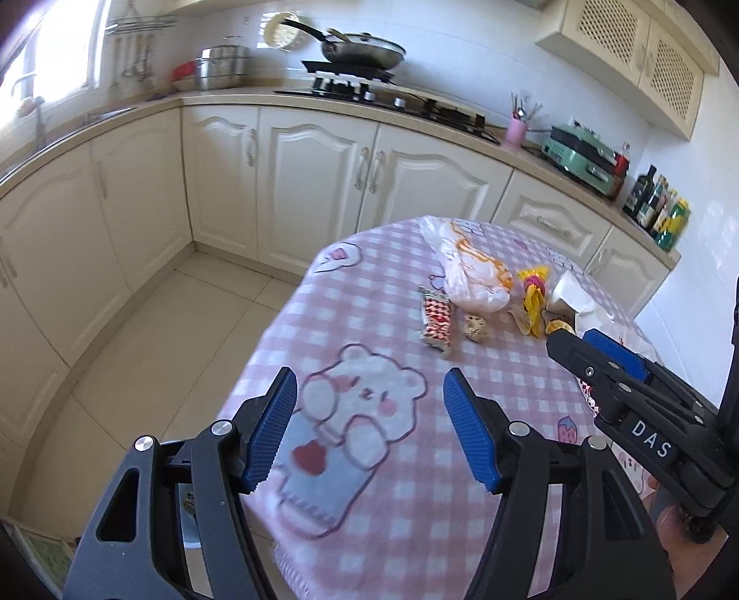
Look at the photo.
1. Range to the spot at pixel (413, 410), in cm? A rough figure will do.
18
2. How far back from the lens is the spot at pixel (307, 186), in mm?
900
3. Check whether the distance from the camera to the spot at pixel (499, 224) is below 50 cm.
nope
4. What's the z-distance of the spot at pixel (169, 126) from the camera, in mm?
744
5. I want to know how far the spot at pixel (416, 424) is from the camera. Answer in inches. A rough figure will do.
7
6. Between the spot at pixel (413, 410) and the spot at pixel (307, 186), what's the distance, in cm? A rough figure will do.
89
